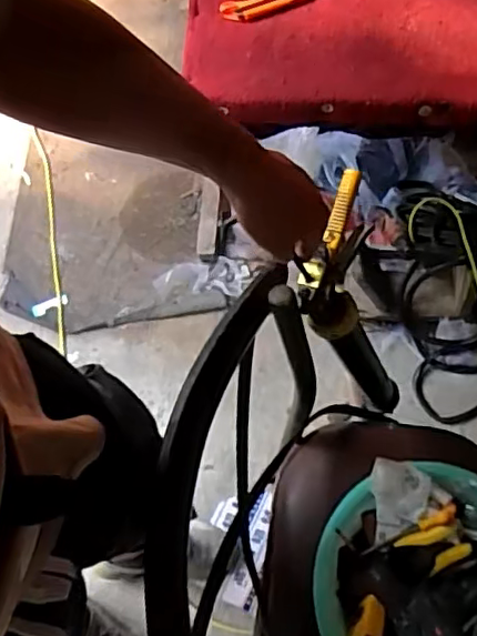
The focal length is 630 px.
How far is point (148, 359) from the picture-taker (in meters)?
1.594

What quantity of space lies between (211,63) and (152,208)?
2.878 ft

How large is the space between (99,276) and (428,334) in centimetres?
87.2

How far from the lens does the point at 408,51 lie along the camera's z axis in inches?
37.51

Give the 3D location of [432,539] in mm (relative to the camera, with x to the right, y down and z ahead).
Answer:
(257, 287, 866)

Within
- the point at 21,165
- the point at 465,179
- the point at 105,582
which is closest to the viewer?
the point at 105,582

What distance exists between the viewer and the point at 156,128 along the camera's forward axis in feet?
1.620

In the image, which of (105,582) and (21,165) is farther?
(21,165)

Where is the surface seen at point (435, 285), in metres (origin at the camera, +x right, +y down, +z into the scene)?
(0.493, -0.085, 1.561)

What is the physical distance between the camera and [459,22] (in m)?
0.981

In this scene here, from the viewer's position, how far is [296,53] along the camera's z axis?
3.086 feet

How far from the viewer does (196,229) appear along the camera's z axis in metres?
1.755

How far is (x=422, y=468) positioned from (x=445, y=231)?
0.716 metres

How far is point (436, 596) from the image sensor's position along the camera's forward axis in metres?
0.862

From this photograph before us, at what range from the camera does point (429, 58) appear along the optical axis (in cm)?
94.9

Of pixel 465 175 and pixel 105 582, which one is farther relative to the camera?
pixel 465 175

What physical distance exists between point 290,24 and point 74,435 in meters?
0.751

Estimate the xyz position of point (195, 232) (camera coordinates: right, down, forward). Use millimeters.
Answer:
(-115, -242, 1744)

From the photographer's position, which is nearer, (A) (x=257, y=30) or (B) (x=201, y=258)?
(A) (x=257, y=30)

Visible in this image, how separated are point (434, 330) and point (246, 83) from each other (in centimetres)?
89.7

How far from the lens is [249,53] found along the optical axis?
37.55 inches

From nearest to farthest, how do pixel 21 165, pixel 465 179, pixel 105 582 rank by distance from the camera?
pixel 105 582, pixel 465 179, pixel 21 165

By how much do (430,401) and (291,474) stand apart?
2.103 feet
